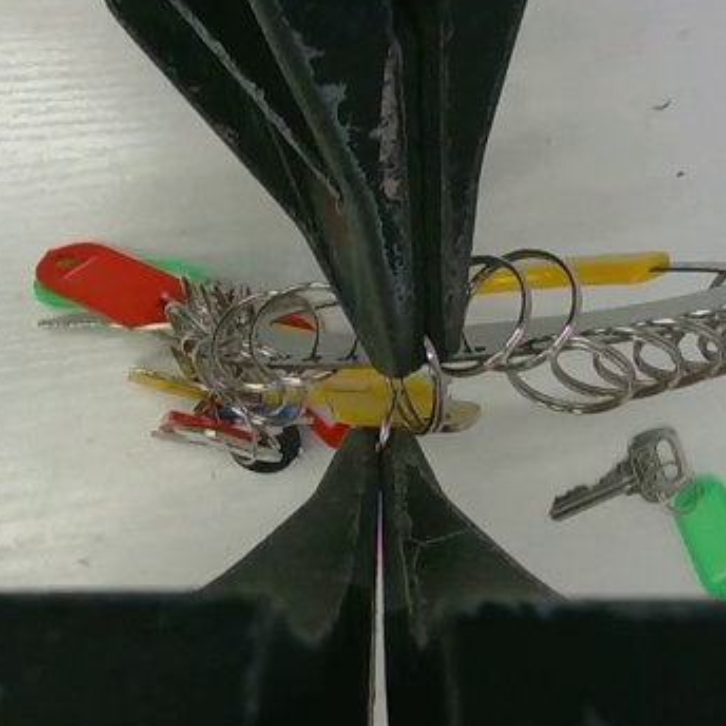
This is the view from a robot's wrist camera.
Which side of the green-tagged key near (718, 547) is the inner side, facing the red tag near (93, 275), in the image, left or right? left
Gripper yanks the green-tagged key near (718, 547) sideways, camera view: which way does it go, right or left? left
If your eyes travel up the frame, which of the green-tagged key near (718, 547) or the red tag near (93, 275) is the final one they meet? the red tag
